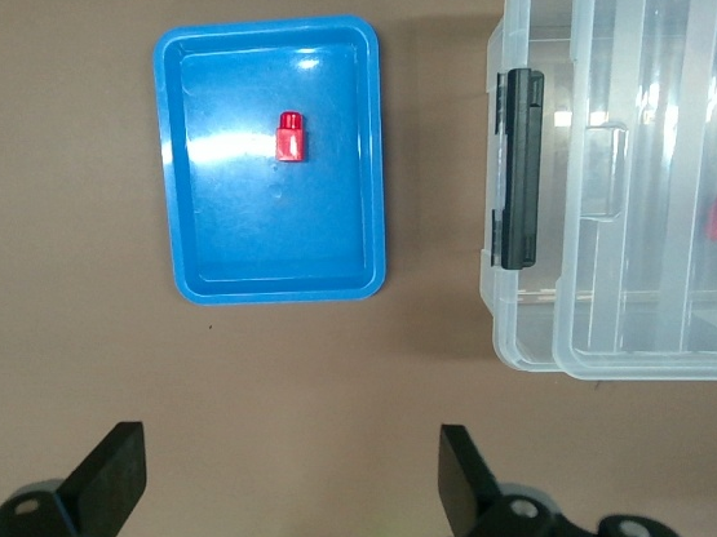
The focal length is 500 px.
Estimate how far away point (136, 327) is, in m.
0.675
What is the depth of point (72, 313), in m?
0.676
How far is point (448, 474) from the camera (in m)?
0.138
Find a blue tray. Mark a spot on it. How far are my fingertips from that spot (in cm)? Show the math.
Where the fingertips would meet: at (291, 454), depth ~ 16.4 cm
Blue tray: at (265, 230), depth ~ 64.3 cm
Ahead = object depth - fingertip depth = 64.3 - 16.4 = 47.9 cm
Right of the fingertips ~ -6.4 cm
Down from the fingertips ~ -10.7 cm
Distance = sqrt(ahead**2 + right**2 + down**2) = sqrt(47.9**2 + (-6.4)**2 + (-10.7)**2) = 49.5 cm
